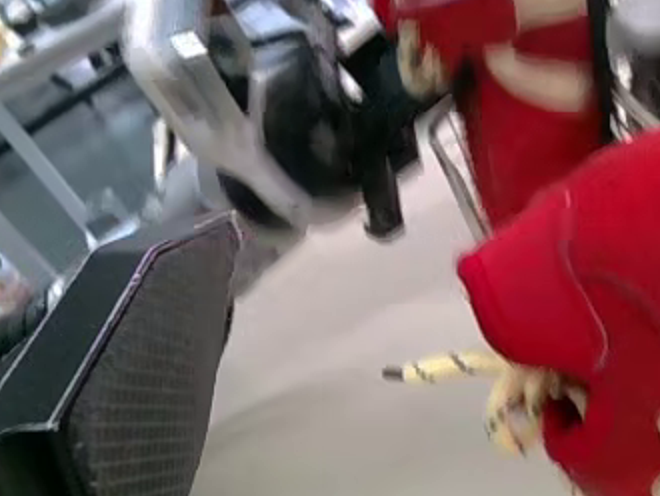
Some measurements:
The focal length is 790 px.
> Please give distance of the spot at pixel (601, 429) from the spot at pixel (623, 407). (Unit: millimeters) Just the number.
7
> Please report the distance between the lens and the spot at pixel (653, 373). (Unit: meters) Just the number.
0.126
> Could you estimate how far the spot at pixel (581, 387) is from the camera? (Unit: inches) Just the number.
5.4
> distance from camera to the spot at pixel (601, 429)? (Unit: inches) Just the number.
5.4
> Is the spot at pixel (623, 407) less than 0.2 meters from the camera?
Yes
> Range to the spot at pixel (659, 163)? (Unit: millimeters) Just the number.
125
